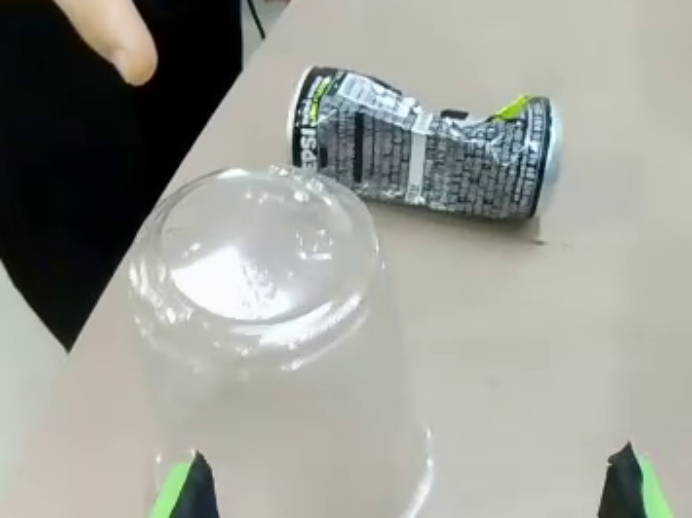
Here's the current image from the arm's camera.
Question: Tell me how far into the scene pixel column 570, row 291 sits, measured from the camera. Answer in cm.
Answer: 27.6 centimeters from the camera.

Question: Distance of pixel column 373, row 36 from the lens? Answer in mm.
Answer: 402 millimeters.

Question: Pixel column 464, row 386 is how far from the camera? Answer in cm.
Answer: The depth is 24.9 centimeters.

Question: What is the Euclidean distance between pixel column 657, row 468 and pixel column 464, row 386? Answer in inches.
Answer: The distance is about 3.0 inches.

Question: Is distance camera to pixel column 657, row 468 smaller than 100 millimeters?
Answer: nope

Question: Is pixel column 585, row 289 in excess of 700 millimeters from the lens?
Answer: nope

